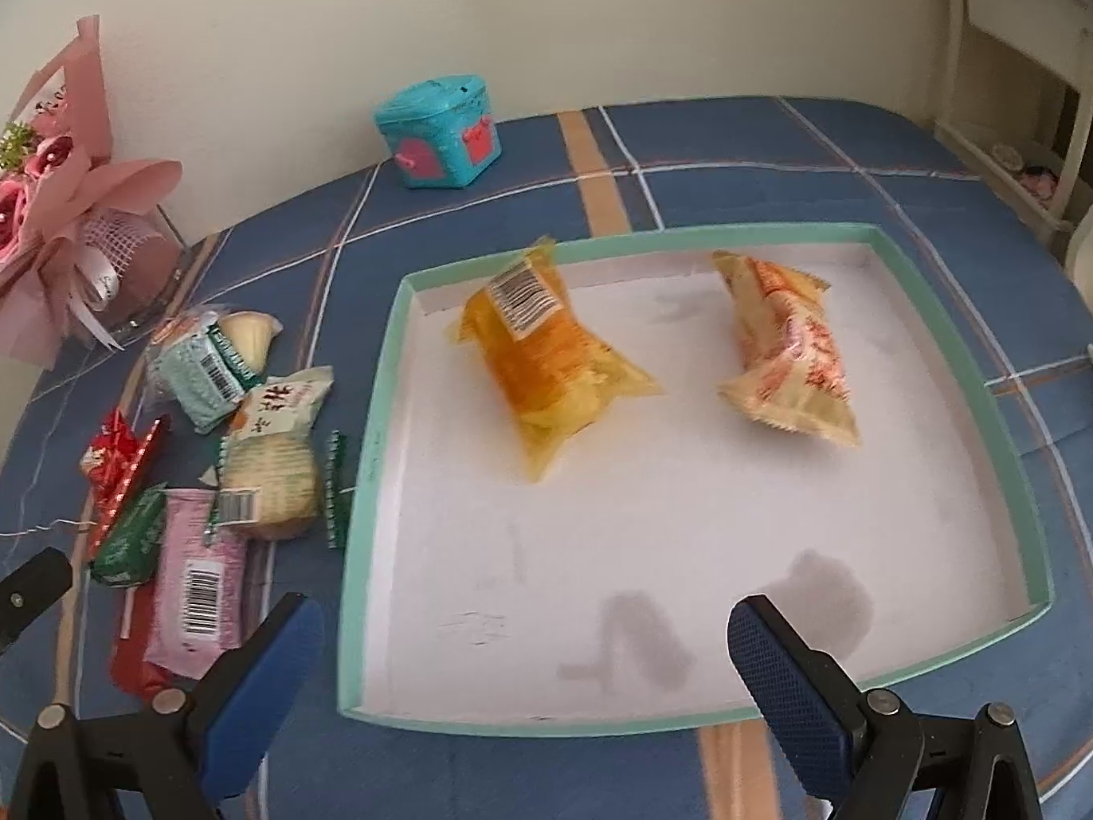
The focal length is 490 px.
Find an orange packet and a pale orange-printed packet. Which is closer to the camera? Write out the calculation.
Orange packet: at (551, 360), depth ≈ 19.5 cm
Pale orange-printed packet: at (789, 353), depth ≈ 17.0 cm
Depths: 17.0 < 19.5
Answer: pale orange-printed packet
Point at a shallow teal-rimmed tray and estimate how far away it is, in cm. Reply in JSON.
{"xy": [372, 465], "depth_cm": 21.2}
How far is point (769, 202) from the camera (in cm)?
28.0
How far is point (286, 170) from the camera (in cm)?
44.0
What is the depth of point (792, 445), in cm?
19.6
